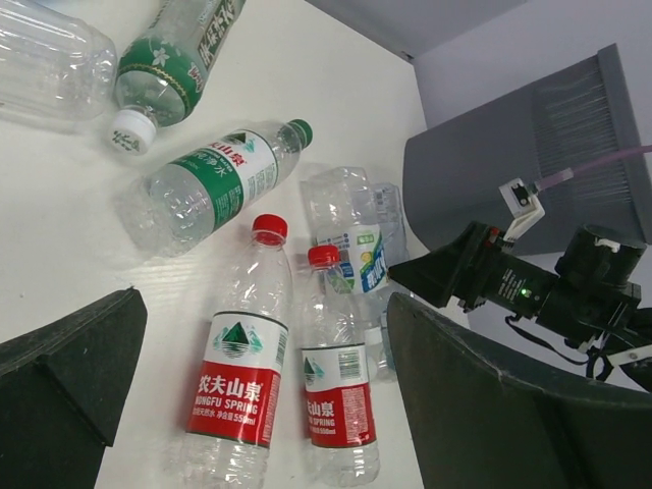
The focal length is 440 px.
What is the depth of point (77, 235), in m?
0.306
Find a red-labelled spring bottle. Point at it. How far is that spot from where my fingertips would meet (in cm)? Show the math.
Where the fingertips would meet: pixel (263, 298), depth: about 14.9 cm
Red-labelled spring bottle: pixel (345, 452), depth: about 39.9 cm
Forward = object depth - fingertip depth = 39.9 - 14.9 = 25.0 cm
Right of the fingertips: about 6.6 cm
Down from the fingertips: about 16.8 cm
Straight-line distance = sqrt(forward^2 + right^2 + down^2) = sqrt(25.0^2 + 6.6^2 + 16.8^2) = 30.8 cm
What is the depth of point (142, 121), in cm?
30.6
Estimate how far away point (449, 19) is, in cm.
79.3
